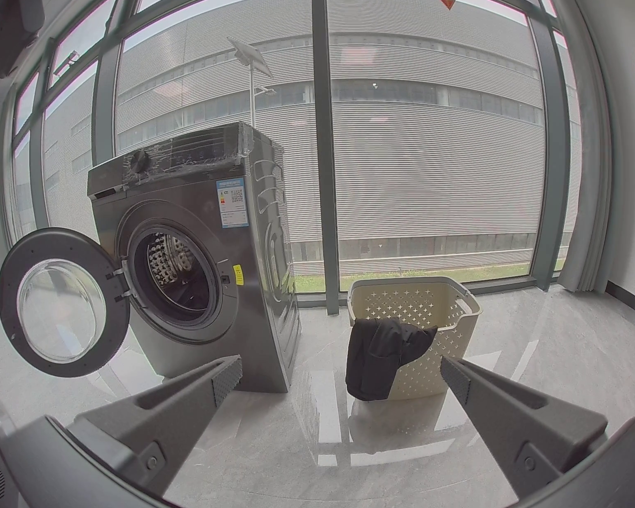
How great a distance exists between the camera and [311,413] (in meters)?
0.606

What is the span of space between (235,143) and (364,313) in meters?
0.673

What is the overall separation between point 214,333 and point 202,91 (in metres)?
1.217

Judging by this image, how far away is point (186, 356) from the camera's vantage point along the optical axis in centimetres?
65.2

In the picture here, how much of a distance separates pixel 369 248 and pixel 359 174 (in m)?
0.394

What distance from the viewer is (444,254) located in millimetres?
1120

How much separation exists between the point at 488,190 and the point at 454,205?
0.250m

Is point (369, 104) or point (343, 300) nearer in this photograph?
point (369, 104)

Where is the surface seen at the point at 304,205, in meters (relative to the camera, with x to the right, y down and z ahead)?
(-0.067, -0.245, 1.078)

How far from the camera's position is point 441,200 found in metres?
1.019

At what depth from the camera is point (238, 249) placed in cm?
50.3

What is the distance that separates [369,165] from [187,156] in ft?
2.663

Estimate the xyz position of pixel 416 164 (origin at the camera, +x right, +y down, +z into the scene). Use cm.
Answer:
(49.5, -45.5, 96.6)

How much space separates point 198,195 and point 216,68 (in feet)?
3.302

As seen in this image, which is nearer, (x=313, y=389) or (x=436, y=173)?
(x=313, y=389)

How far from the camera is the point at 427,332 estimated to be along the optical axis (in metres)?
0.483

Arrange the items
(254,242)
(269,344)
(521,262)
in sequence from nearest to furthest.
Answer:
(254,242)
(269,344)
(521,262)

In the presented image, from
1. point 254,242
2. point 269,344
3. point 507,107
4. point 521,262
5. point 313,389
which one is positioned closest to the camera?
point 254,242

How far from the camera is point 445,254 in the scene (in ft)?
3.679

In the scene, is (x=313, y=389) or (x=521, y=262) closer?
(x=313, y=389)

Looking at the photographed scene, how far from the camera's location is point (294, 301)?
2.908 ft

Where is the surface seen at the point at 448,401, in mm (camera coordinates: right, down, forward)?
(430, 504, 553)

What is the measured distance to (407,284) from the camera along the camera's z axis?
719mm
